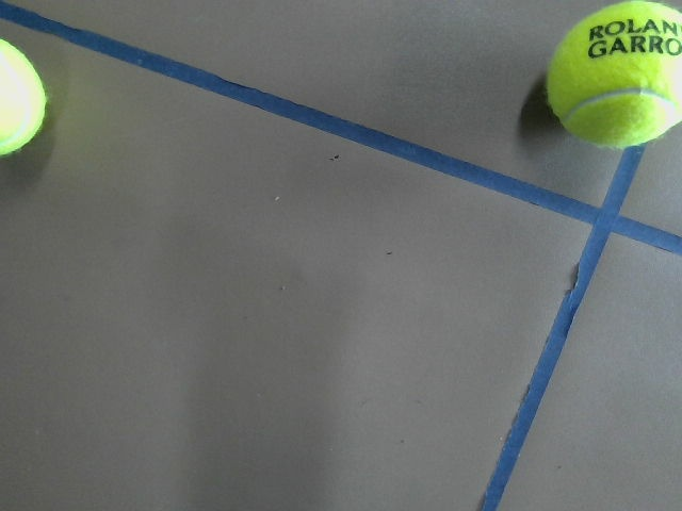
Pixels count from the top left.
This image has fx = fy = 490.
Prompt: Report the depth value at the spot at pixel column 569, row 86. A rough figure will do.
Response: 24 cm

Prompt: Report the depth value at the spot at pixel column 643, row 250. A rough figure will do.
Response: 28 cm

Prompt: Report the depth value at the spot at pixel column 187, row 363. A rough figure will do.
Response: 31 cm

Prompt: Report the depth value at the spot at pixel column 433, row 487. A rough figure will do.
Response: 30 cm

Prompt: Report the depth value at the spot at pixel column 108, row 477. A rough figure will do.
Response: 32 cm

Prompt: Report the depth value at the spot at pixel column 141, row 177. A rough figure will do.
Response: 30 cm

Prompt: Guess how far the spot at pixel column 6, row 427 is from the lens. A rough figure will do.
Response: 32 cm

